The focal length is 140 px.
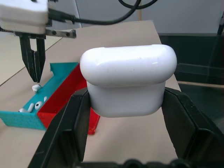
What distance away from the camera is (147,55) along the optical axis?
6.8cm

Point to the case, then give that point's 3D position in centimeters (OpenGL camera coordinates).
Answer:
(128, 82), at (0.8, 0.1, -7.1)

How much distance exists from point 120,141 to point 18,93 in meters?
0.237

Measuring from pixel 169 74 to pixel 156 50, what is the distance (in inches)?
0.55

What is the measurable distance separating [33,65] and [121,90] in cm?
18.0

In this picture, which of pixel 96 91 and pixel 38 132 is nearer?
pixel 96 91

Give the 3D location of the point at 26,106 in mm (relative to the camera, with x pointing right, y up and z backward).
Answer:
(-148, -37, -234)

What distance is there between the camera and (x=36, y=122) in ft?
0.602

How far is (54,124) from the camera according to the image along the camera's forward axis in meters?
0.064

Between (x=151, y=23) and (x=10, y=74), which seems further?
(x=151, y=23)

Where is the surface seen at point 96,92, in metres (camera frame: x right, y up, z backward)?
(-0.009, -0.005, -0.084)

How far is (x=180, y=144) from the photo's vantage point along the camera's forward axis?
7.0cm

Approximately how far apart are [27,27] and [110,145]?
0.559 feet

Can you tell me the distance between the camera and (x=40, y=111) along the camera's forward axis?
180mm

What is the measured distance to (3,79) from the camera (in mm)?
341

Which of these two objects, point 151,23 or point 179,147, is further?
point 151,23

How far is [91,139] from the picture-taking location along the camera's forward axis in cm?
16.9

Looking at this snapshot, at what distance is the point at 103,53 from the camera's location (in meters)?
0.069
